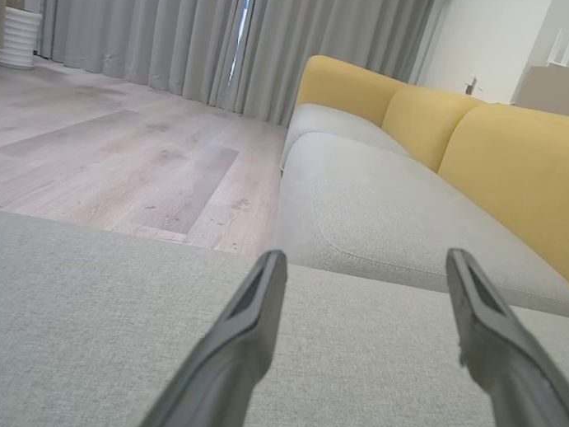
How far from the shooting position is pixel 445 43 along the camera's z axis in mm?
2846

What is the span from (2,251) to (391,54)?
364.2cm

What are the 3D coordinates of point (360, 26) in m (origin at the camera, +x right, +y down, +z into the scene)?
(0.646, -1.598, 3.437)

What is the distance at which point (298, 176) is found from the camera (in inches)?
42.82

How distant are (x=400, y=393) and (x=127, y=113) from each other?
2.60 m

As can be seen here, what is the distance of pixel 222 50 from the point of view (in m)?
3.53

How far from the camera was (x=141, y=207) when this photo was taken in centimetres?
139.1

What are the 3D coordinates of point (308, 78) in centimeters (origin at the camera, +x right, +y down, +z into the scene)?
(16.9, -92.1, 281.0)

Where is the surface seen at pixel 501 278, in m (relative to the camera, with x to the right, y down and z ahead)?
(0.377, 0.113, 0.645)

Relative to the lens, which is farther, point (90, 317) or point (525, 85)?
point (525, 85)

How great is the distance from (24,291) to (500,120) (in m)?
1.38

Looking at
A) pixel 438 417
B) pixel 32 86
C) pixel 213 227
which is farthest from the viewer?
pixel 32 86

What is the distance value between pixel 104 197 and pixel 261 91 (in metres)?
2.47

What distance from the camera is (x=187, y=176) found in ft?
5.83

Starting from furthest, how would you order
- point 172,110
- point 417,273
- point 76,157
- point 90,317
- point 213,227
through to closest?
1. point 172,110
2. point 76,157
3. point 213,227
4. point 417,273
5. point 90,317

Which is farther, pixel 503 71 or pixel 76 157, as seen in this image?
pixel 503 71

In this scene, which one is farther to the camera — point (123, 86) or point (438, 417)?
point (123, 86)

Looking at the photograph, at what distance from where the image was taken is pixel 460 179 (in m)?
1.42

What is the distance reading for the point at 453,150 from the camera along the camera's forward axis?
1.56 meters

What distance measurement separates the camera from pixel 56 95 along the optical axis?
2.54 metres

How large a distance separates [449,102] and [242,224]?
1.08 m

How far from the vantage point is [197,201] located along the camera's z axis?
1.56 m

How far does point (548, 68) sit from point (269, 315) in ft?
6.41
